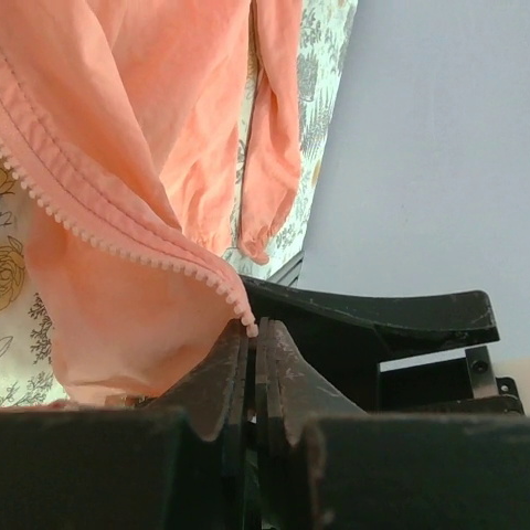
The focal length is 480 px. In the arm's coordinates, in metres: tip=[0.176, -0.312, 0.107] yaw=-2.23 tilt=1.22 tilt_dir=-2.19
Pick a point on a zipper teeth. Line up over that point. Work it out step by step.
Zipper teeth: pixel (176, 265)
Where the gripper would land: (79, 275)
Offset right in the image ≈ -0.004 m
Offset up in the image ≈ 0.027 m
Image right, in the arm's axes = (cos(yaw), sin(yaw)) = (cos(-2.23), sin(-2.23)) = (-0.612, -0.790)
Image up, in the arm's axes = (-sin(yaw), cos(yaw)) = (0.790, -0.612)
Move = offset right × image right + offset up × image up = -0.004 × (-0.612, -0.790) + 0.027 × (0.790, -0.612) = (0.024, -0.013) m
Goal = tip + move = (0.176, -0.312) + (0.024, -0.013) = (0.200, -0.325) m
Distance to move = √(0.024² + (-0.013)²) = 0.027 m
Lined up already (within 0.02 m)? 0.027 ≥ 0.02, so no
